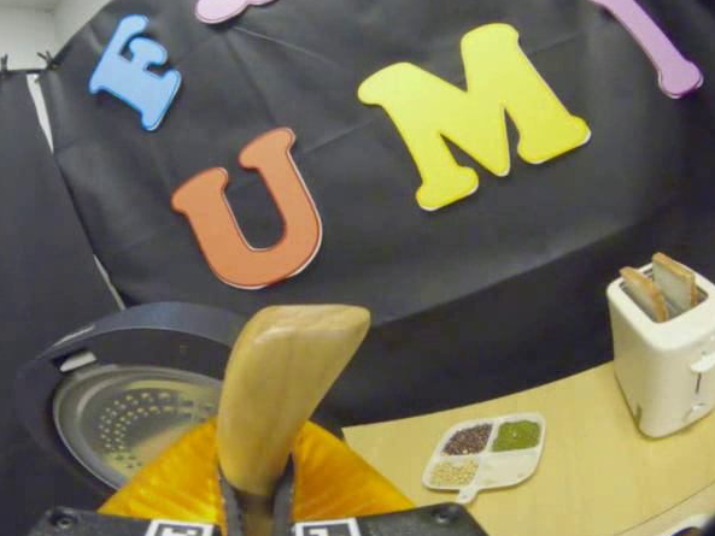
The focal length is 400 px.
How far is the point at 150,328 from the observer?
145 millimetres

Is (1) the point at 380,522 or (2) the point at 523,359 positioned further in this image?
(2) the point at 523,359

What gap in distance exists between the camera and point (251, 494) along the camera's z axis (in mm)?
86

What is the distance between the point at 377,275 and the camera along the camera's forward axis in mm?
684

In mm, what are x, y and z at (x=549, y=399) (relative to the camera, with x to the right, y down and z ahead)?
(327, 232, 543)

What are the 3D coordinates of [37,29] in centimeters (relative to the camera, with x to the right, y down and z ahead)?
(-154.4, -148.9, 113.1)

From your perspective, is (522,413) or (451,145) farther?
(451,145)

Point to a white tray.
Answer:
[486,452]

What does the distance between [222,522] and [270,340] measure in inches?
2.07

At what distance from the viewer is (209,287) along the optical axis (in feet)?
2.463

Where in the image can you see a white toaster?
(669, 351)

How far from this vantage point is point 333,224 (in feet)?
2.245

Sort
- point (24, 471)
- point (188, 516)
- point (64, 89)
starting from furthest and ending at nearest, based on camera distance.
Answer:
point (64, 89)
point (24, 471)
point (188, 516)

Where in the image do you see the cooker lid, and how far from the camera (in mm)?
(127, 399), 173 mm

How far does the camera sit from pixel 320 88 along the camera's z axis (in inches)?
25.33

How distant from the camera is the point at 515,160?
60.3 centimetres

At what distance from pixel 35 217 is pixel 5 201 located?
0.300 feet

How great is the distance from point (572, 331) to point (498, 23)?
2.071ft

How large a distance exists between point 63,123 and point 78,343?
0.976 meters

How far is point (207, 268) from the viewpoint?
0.745 meters
